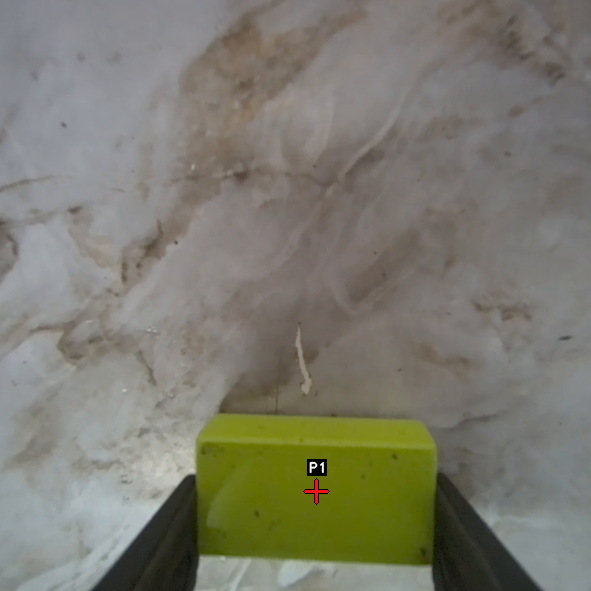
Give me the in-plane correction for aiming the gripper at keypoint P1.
Right by 0.001 m and up by 0.009 m.

